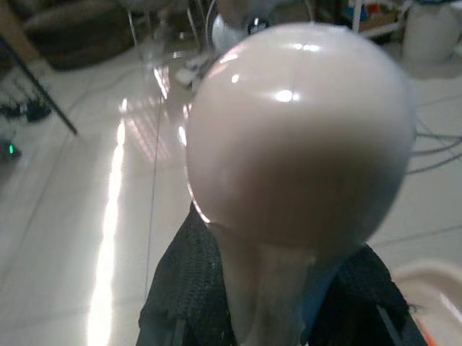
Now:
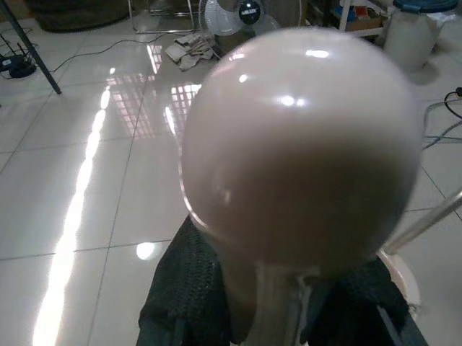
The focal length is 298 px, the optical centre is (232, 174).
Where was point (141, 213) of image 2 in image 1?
hidden
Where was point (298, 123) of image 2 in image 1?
moved
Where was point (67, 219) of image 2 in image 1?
[99, 268]
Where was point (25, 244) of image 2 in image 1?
[60, 299]
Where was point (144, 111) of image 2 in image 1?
[161, 140]
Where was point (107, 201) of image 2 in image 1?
[137, 244]
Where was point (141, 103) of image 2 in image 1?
[157, 132]
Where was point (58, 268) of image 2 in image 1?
[97, 323]
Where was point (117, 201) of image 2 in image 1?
[147, 243]
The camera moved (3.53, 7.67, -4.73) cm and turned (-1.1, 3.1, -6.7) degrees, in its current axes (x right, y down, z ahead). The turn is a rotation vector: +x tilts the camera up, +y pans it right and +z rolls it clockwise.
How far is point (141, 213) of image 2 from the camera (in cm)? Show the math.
Match in image 1: hidden, so can't triangulate
Depth by eye ≈ 94.2 cm
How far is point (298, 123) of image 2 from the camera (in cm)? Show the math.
Match in image 1: it moved, so can't triangulate
Depth by eye ≈ 5.3 cm
